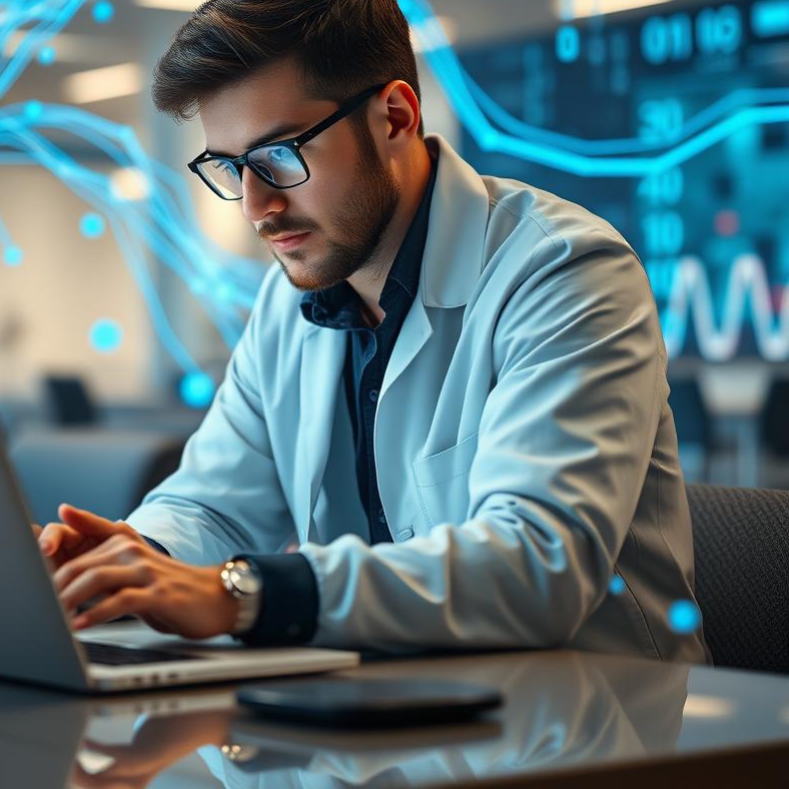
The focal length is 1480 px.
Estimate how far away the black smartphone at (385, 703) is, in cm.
86.6
